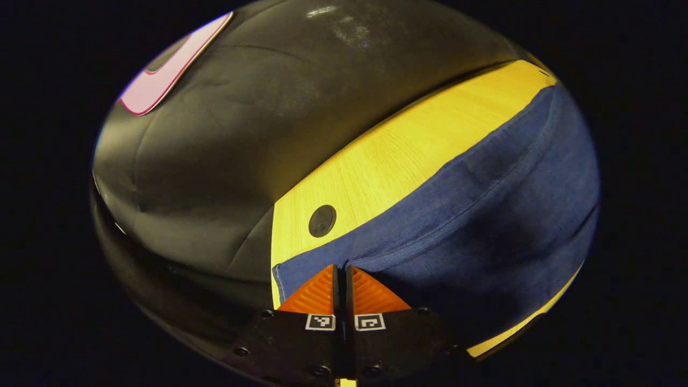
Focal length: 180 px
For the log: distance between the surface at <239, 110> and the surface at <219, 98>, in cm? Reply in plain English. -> That's roughly 4.1 centimeters.
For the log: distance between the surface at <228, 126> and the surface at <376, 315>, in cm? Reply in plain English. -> That's roughly 28.2 centimeters.
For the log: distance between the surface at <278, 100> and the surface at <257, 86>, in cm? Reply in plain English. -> That's roughly 4.0 centimeters.
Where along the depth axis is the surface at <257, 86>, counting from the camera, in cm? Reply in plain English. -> That's 15.5 centimeters.
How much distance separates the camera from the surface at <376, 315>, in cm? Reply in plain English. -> It's about 5.9 centimeters away.
